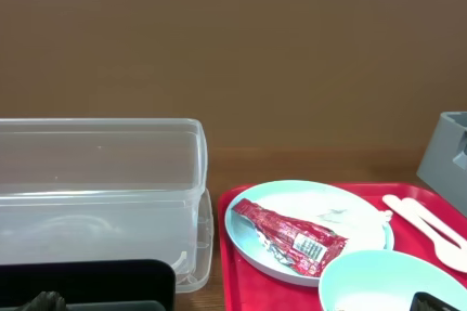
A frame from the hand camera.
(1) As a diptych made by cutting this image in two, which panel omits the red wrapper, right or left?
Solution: left
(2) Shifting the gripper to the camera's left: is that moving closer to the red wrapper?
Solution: no
